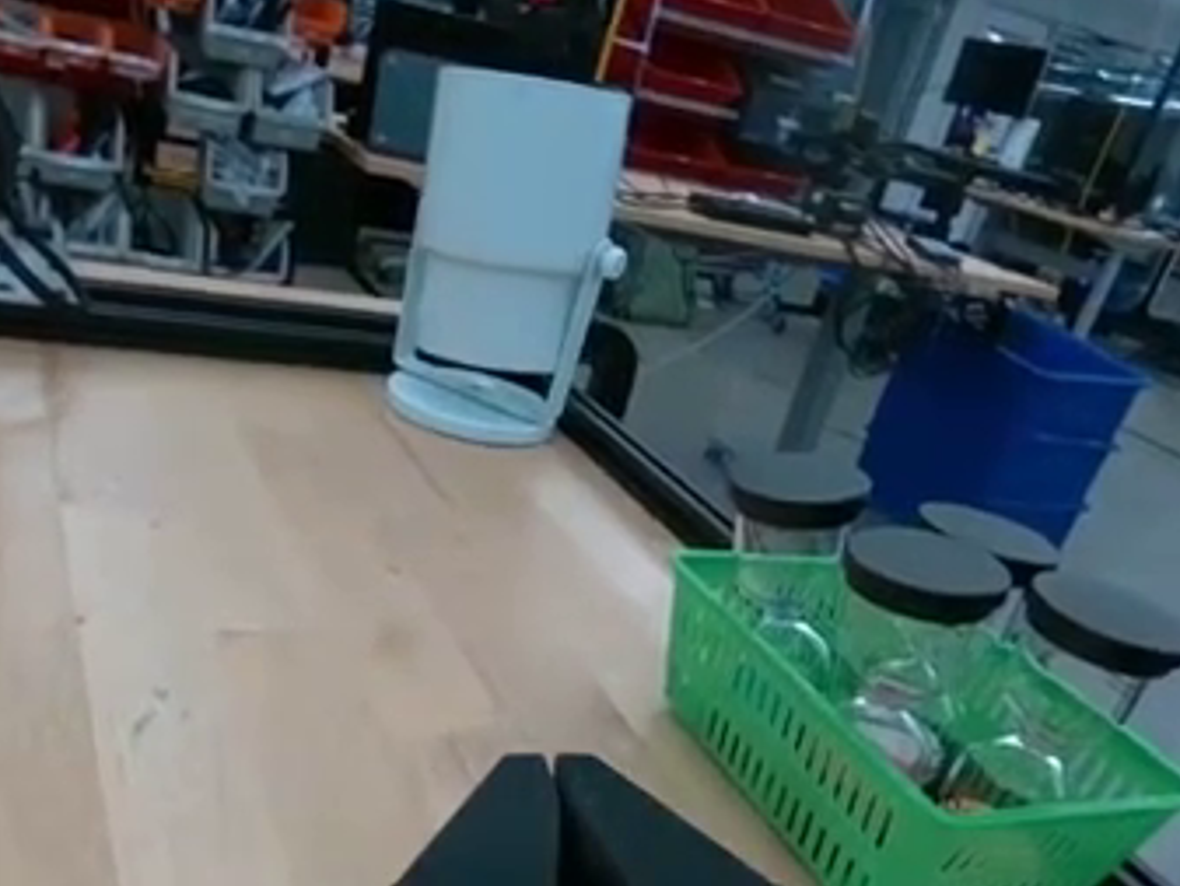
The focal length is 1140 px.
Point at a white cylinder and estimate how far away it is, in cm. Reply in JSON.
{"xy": [526, 131], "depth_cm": 57.2}
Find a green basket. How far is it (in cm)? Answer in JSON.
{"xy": [926, 866], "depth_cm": 31.6}
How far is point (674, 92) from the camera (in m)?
3.46
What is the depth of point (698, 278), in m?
3.81
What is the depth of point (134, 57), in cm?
199.6
